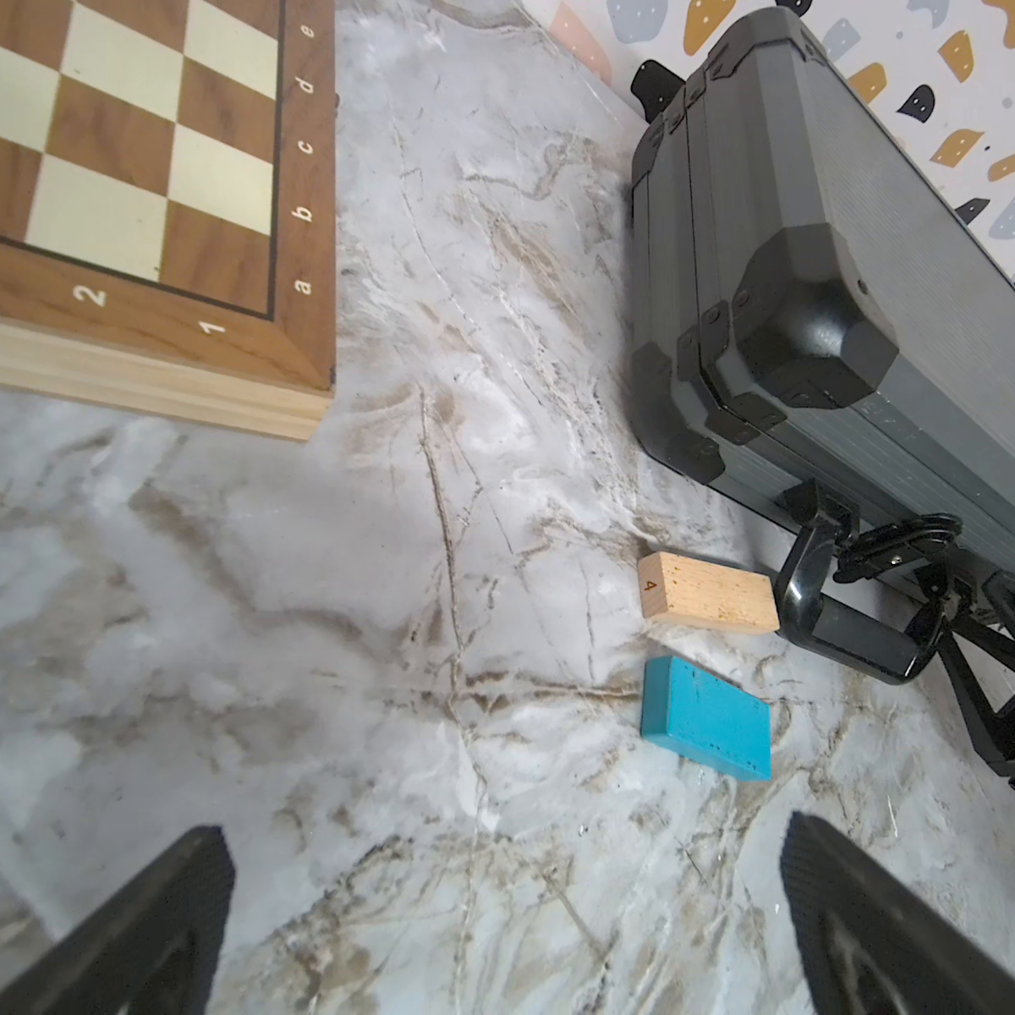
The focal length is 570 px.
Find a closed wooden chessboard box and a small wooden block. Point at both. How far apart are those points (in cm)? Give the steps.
Closed wooden chessboard box: at (12, 178), depth ≈ 13.0 cm
Small wooden block: at (706, 593), depth ≈ 24.5 cm
Difference in the image plane ≈ 22.3 cm
Depth difference = 24.5 − 13.0 = 11.5 cm
Straight-line distance = √(difference in the image plane² + depth difference²) = √(22.3² + 11.5²) = 25.1 cm
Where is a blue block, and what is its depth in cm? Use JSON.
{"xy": [706, 715], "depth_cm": 22.1}
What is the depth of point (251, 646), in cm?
15.4
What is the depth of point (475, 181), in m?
0.271
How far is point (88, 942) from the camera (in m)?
0.068
